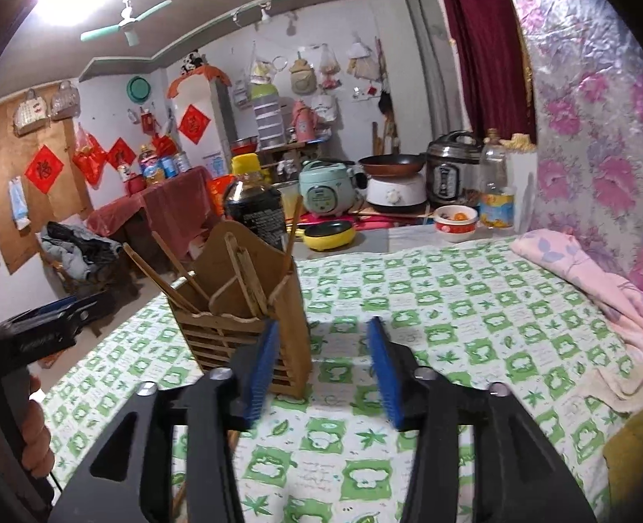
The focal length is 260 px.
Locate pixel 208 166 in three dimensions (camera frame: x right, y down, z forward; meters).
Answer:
(-1.130, -0.947, 2.266)

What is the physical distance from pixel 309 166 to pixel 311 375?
2.760 feet

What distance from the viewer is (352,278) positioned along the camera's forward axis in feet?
1.670

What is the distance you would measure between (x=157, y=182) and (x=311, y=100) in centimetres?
151.5

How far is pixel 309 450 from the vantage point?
200 mm

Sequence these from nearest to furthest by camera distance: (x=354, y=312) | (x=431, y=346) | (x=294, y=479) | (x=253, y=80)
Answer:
(x=294, y=479)
(x=431, y=346)
(x=354, y=312)
(x=253, y=80)

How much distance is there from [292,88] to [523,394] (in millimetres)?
2602

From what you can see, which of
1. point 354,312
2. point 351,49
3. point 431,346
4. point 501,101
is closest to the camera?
point 431,346

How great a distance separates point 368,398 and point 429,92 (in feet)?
7.500

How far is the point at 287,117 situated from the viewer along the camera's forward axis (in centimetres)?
213.9

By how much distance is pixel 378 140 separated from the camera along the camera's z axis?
2.142m

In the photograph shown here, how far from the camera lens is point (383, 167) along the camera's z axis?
78.8 centimetres

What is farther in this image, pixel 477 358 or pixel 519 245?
pixel 519 245

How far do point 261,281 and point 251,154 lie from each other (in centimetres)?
14.8

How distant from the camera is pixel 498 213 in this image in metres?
0.553

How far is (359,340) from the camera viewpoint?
344mm

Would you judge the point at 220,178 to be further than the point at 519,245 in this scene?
Yes

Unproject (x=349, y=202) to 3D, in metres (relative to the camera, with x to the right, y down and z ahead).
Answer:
(0.107, -0.221, 0.947)

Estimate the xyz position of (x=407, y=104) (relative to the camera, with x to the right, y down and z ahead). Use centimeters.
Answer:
(72.0, -132.2, 178.2)

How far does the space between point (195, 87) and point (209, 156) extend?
2.492 ft

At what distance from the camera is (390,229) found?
760 millimetres

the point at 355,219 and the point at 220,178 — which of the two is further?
the point at 220,178

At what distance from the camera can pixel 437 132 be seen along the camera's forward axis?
6.018ft
